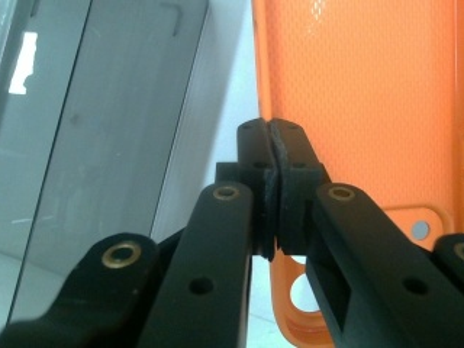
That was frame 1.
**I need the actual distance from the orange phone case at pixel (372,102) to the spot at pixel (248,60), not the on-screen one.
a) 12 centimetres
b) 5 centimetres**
a)

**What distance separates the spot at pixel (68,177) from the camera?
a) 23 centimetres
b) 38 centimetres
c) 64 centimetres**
a)

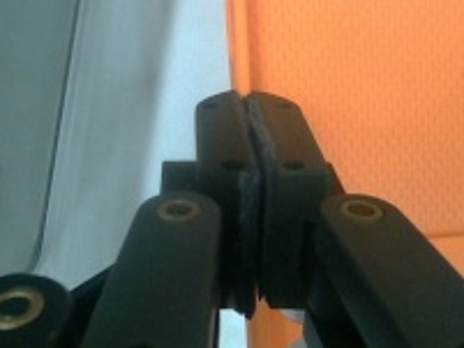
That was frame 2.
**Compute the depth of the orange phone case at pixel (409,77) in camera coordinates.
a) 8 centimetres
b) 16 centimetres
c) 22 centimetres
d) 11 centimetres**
d)

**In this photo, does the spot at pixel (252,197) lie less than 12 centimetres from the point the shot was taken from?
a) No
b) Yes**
b)

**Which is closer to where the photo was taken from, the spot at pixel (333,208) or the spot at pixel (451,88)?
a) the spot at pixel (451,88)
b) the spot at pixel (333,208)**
b)

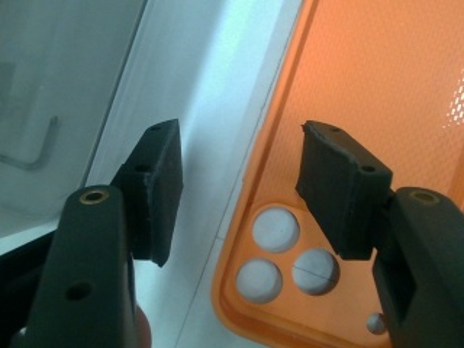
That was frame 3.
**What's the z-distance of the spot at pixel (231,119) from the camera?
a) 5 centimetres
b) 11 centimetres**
b)

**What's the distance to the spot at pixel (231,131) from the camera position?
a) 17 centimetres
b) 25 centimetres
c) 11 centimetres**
c)

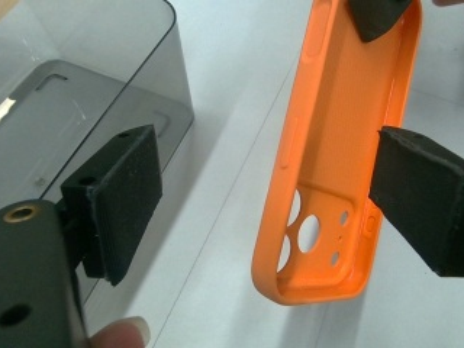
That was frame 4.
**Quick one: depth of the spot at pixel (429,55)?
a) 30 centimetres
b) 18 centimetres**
a)

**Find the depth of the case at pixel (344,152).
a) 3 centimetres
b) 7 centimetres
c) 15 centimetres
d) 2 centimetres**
c)

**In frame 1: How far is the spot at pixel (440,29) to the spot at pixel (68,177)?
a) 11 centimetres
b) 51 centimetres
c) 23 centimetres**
c)

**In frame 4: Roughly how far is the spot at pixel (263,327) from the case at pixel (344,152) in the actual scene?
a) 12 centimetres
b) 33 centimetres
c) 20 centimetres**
a)

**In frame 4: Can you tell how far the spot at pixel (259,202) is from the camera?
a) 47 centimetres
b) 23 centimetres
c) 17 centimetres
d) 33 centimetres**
b)

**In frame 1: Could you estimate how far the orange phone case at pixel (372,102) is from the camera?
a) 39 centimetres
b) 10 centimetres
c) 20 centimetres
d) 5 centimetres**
b)

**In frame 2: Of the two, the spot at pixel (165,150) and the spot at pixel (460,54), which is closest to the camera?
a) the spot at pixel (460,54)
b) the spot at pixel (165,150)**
a)

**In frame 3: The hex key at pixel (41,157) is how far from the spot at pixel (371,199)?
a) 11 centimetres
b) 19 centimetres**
a)

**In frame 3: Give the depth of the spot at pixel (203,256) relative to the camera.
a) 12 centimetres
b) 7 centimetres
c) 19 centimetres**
a)

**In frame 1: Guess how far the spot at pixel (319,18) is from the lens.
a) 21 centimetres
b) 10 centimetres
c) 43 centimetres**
b)

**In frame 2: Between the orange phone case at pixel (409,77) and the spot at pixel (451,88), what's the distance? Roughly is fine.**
1 centimetre

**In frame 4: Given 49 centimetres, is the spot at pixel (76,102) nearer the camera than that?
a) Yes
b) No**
a)

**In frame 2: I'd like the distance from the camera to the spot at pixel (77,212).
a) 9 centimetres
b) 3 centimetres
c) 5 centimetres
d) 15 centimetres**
d)

